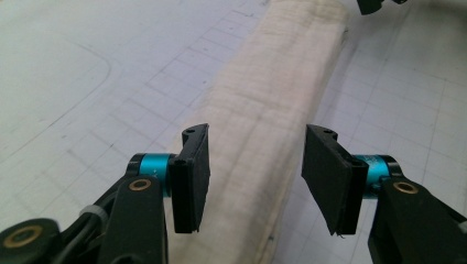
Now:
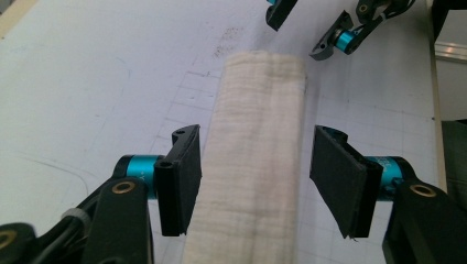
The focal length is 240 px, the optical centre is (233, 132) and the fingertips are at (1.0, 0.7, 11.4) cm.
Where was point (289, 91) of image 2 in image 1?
[326, 35]
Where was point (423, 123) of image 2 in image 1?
[466, 97]
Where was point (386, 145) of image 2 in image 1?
[415, 119]
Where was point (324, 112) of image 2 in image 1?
[353, 73]
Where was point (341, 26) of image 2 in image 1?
out of view
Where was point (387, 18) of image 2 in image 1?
out of view
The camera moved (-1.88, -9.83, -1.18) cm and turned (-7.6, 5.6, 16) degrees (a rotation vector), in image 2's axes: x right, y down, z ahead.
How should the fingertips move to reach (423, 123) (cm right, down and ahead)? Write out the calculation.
In image 1: (466, 97)
Lens distortion: small
With the camera's turn undone = (466, 97) rotated by (7.6, -5.6, -16) degrees = (412, 10)
Disparity in y = 10 − 123 = -113 px
Pixels from centre = 10 − 132 = -122 px
Depth = (focal length × move down − pixels from centre × move ahead) ÷ disparity = (240 × (-9.83) − (-122) × (-1.18)) ÷ (-113) = (-2359.2 − 143.96) ÷ (-113) = -2503.16 ÷ (-113) = 22.2 cm
Right of the camera ≈ 17.8 cm
Down from the camera ≈ -0.8 cm
Offset = (right, down, depth) − fingertips = (17.8, -0.8, 22.2) − (1.0, 0.7, 11.4) = (16.8, -1.5, 10.8) cm
If I closed now, would that point be between the fingertips? no
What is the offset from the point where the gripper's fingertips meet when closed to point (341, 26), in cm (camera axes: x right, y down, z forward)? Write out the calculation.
In image 1: out of view, so can't triangulate
Depth ≈ 19.3 cm
Right of the camera = (x − centre x) × depth ÷ focal length = (341 − 233) × 19.3 ÷ 240 = 8.7 cm
Down from the camera = (y − centre y) × depth ÷ focal length = (26 − 132) × 19.3 ÷ 240 = -8.5 cm
Offset = (right, down, depth) − fingertips = (8.7, -8.5, 19.3) − (1.0, 0.7, 11.4) = (7.7, -9.2, 7.9) cm
If I closed now, would that point be between the fingertips? no
